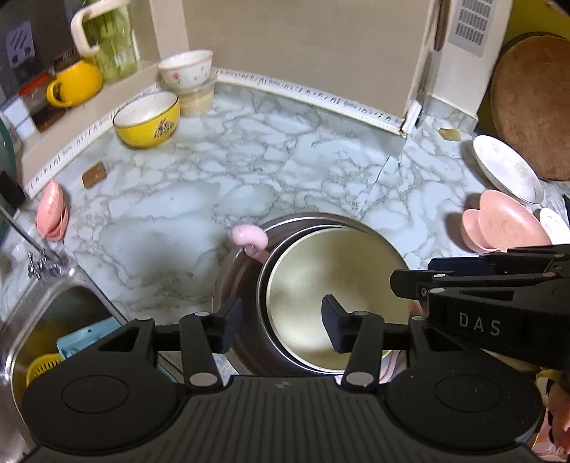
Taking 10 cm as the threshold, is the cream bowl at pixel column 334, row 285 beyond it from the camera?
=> Yes
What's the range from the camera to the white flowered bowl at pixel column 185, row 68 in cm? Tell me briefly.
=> The white flowered bowl at pixel column 185, row 68 is at a depth of 39.4 cm.
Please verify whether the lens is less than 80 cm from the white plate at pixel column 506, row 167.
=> Yes
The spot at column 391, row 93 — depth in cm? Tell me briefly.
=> The distance between the lens and the spot at column 391, row 93 is 35.1 cm.
